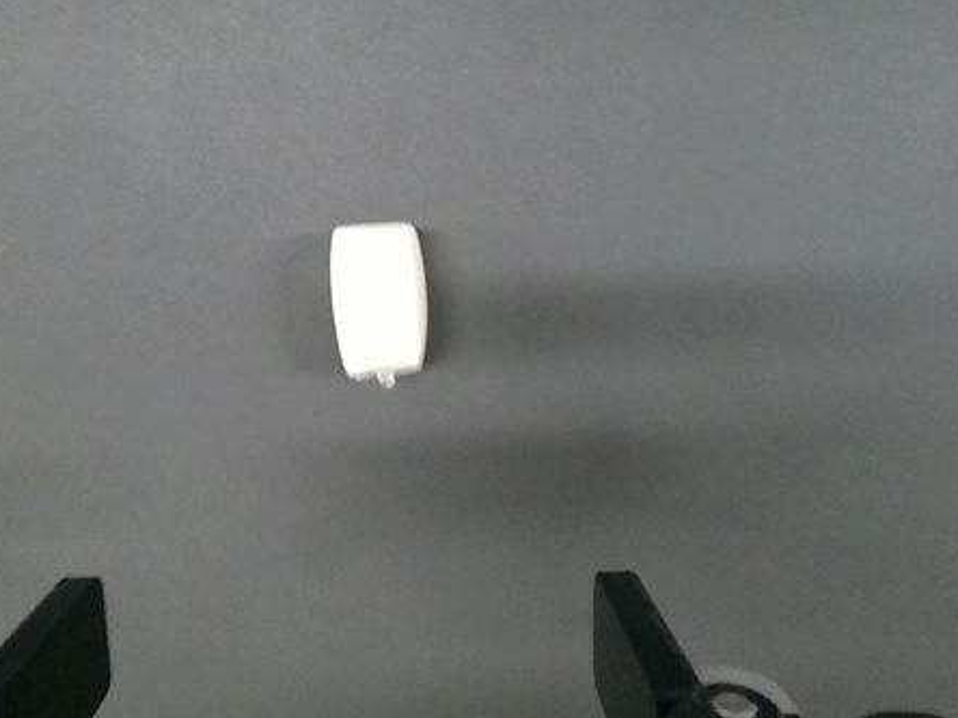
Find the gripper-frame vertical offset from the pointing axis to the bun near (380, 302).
51 mm up
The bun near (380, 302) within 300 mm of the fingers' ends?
Yep
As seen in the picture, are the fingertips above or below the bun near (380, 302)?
Below
